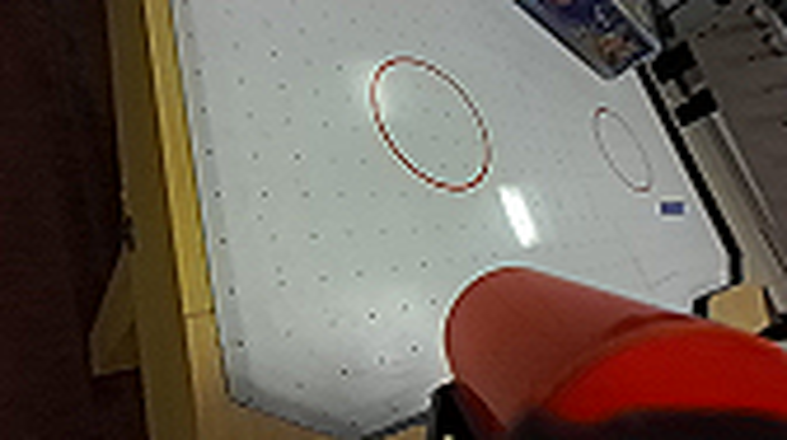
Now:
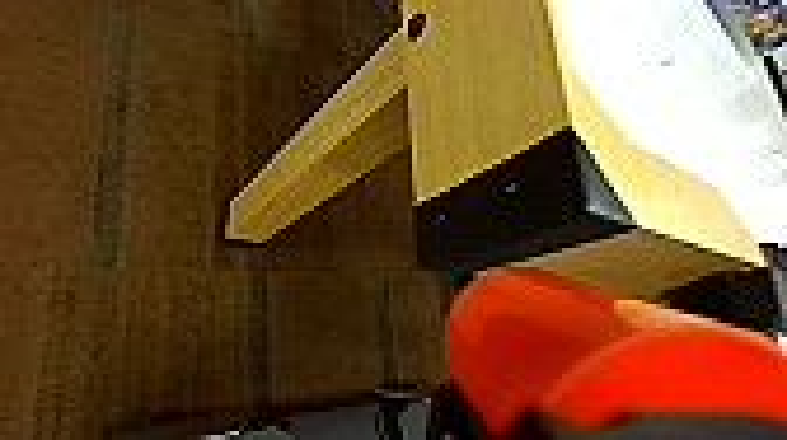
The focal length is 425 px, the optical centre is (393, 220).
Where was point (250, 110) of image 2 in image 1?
[91, 205]
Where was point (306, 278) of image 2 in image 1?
hidden
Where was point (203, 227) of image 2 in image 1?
[56, 367]
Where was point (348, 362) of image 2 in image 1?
out of view
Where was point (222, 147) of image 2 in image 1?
[62, 262]
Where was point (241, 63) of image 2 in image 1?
[67, 151]
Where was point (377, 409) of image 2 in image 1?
out of view
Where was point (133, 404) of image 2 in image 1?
out of view
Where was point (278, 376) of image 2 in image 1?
out of view
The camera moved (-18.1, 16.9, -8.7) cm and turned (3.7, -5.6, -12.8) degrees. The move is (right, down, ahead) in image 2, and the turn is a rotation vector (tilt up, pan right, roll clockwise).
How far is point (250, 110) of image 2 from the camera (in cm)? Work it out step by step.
In image 1: (91, 205)
Lens distortion: small
With the camera's turn undone = (91, 205) rotated by (-3.7, 5.6, 12.8) degrees = (158, 175)
Disparity in x = 158 - 250 = -92 px
Pixels from centre = 158 - 393 = -235 px
Depth = (focal length * move right - pixels from centre * move ahead) / disparity = (425 * (-18.1) - (-235) * (-8.7)) / (-92) = (-7692.5 - 2044.5) / (-92) = -9737 / (-92) = 105.8 cm
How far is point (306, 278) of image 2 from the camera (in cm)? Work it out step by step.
In image 1: hidden, so can't triangulate
Depth by eye ≈ 100.5 cm
